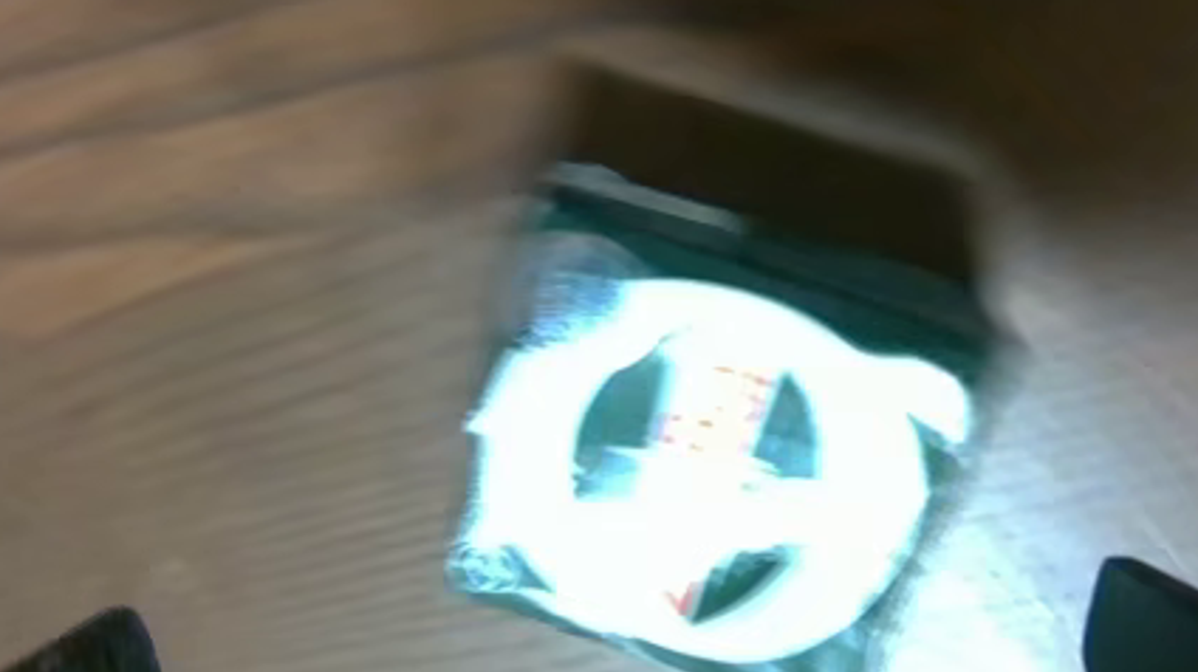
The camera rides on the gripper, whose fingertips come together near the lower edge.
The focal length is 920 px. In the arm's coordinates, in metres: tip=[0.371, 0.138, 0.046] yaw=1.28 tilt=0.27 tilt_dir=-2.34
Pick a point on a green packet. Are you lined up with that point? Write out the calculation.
Green packet: at (719, 427)
Spot straight below the gripper: (650, 519)
Error right in the image ≈ 0.008 m
Error up in the image ≈ 0.014 m
Image right, in the arm's axes = (cos(yaw), sin(yaw)) = (cos(1.28), sin(1.28)) = (0.287, 0.958)
Image up, in the arm's axes = (-sin(yaw), cos(yaw)) = (-0.958, 0.287)
Move = error right · image right + error up · image up = 0.008 · (0.287, 0.958) + 0.014 · (-0.958, 0.287) = (-0.011, 0.012) m
New position = tip + move = (0.371, 0.138) + (-0.011, 0.012) = (0.360, 0.150) m
Length of the move = √((-0.011)² + 0.012²) = 0.016 m
Lined up (within 0.02 m)? 0.016 < 0.02, so yes
